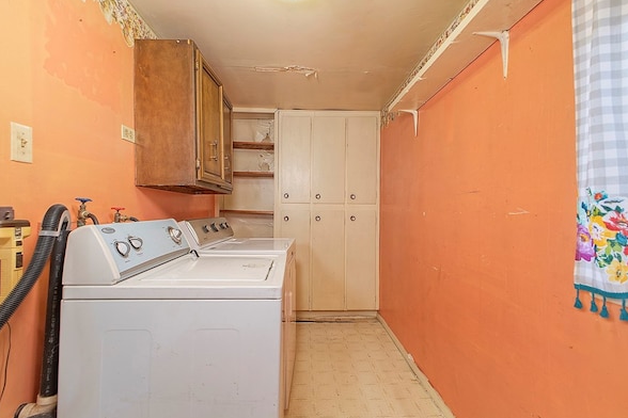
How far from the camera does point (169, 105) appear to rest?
1.56 m

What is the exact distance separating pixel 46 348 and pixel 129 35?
4.77ft

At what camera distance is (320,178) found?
3.15m

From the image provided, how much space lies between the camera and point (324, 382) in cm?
201

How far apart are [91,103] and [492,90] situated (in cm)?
171

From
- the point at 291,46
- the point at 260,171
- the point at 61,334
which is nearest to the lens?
the point at 61,334

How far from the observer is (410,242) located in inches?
89.9

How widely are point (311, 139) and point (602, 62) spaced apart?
8.26 feet

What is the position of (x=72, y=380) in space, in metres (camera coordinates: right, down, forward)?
(-0.75, 0.53, 0.90)

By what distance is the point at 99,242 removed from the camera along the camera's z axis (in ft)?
3.12

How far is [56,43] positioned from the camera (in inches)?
40.1

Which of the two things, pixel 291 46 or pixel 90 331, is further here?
pixel 291 46

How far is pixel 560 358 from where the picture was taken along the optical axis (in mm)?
958

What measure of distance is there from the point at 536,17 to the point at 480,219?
0.80 metres

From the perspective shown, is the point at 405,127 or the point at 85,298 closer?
the point at 85,298

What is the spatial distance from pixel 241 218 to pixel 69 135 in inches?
93.2

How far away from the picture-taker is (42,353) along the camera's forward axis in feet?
3.13

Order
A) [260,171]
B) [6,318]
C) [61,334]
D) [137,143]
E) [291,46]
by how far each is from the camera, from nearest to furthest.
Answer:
[6,318] < [61,334] < [137,143] < [291,46] < [260,171]

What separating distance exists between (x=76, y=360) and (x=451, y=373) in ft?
5.66

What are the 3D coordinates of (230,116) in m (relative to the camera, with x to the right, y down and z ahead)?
(-0.71, -0.79, 2.51)

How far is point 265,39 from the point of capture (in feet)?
5.86

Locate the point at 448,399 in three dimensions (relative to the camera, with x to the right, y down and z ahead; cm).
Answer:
(75, 107, 168)

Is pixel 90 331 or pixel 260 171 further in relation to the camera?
pixel 260 171
